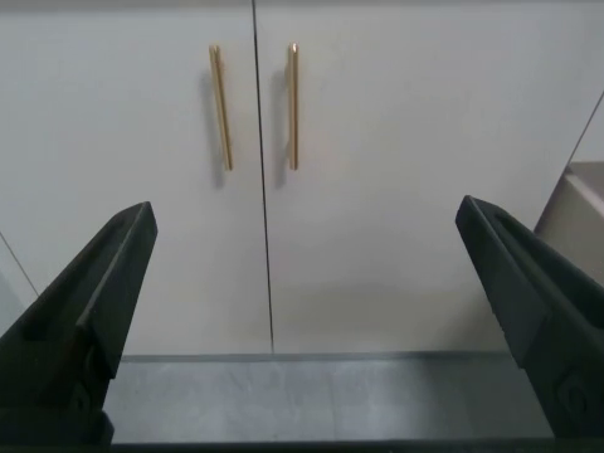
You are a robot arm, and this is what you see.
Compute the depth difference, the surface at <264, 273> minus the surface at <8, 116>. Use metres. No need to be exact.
Approx. 0.18 m.
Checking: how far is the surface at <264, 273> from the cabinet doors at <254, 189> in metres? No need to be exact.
Approx. 0.16 m.
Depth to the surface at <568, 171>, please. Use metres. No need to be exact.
Approx. 0.54 m.
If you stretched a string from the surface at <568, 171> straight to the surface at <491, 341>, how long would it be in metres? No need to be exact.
Approx. 0.37 m.
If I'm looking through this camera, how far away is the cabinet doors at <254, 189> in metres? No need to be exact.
Approx. 0.52 m.
